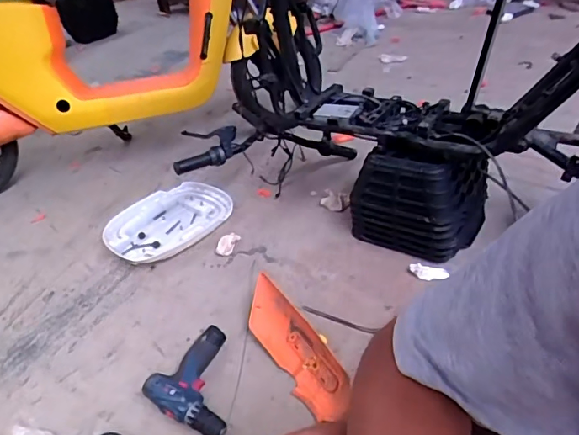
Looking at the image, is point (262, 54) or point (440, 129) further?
point (262, 54)

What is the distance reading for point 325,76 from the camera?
7.345ft

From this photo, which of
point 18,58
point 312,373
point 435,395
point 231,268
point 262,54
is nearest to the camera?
point 435,395

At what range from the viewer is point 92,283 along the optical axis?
1208 millimetres

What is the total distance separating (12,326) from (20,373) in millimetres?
161

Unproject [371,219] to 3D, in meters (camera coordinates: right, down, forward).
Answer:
(0.201, 0.003, 1.197)

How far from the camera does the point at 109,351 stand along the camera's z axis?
1.04 m

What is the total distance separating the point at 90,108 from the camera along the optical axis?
4.922 ft

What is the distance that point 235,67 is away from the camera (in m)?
1.64

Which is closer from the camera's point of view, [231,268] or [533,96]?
[533,96]

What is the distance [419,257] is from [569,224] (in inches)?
37.75

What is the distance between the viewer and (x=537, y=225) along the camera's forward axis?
0.27 meters

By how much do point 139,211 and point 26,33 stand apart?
625 millimetres

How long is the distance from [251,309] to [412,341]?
71.2cm

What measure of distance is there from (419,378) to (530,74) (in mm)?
2305

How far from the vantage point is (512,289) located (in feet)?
0.93

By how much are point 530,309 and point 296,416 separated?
697 millimetres

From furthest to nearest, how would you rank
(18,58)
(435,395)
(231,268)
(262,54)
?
(262,54) → (18,58) → (231,268) → (435,395)

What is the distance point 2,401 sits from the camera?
3.117 feet

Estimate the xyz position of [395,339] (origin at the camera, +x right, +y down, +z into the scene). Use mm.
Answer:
(79, 91, 369)

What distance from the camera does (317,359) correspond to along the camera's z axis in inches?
36.77

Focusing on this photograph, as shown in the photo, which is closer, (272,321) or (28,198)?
(272,321)

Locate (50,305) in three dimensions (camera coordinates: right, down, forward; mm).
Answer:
(-586, 215, 1159)
